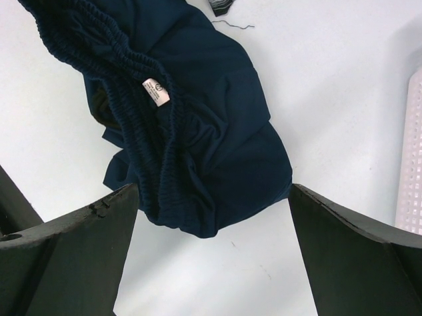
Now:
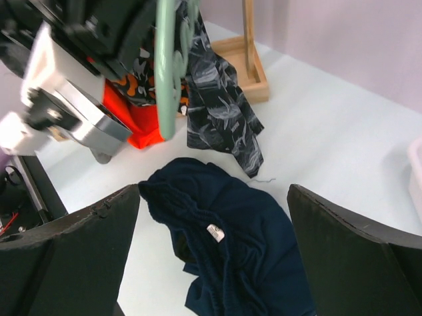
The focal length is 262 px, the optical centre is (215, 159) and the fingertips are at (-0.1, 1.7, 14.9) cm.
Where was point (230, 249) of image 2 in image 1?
[176, 122]
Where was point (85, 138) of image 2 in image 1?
out of view
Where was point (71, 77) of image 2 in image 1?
out of view
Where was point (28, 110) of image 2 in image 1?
out of view
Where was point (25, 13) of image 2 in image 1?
out of view
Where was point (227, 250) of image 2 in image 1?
[173, 124]
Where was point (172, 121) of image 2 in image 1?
out of view
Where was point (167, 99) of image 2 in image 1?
out of view
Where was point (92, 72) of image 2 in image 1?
out of view
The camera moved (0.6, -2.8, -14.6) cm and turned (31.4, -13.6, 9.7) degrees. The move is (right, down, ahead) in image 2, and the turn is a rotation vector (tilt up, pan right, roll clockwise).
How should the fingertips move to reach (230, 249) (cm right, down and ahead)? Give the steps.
Same point in image 1: (176, 122)
Lens distortion: small
Corrected for the turn = (176, 122) rotated by (-31.4, 13.6, -9.7) degrees = (246, 274)
Disparity in y = 274 - 249 = 25 px
Pixels from centre = 274 - 159 = 115 px
Depth = (focal length * move down - pixels from centre * move ahead) / disparity = (262 * (-2.8) - 115 * (-14.6)) / 25 = (-733.6 - (-1679)) / 25 = 945.4 / 25 = 37.8 cm
Right of the camera = (x - centre x) * depth / focal length = (230 - 215) * 37.8 / 262 = 2.2 cm
Down from the camera = (y - centre y) * depth / focal length = (249 - 159) * 37.8 / 262 = 13.0 cm
Offset = (right, down, depth) - fingertips = (2.2, 13.0, 37.8) - (-0.1, 1.7, 14.9) = (2.3, 11.3, 22.9) cm
Would closing now pinch that exact spot? no
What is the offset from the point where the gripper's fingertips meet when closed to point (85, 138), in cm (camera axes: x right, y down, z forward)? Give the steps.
Same point in image 1: out of view, so can't triangulate
Depth: about 15.0 cm
Right of the camera: about -7.6 cm
Down from the camera: about -1.2 cm
Offset = (right, down, depth) - fingertips = (-7.6, -1.2, 15.0) - (-0.1, 1.7, 14.9) = (-7.5, -2.9, 0.1) cm
Would closing now pinch that exact spot? no
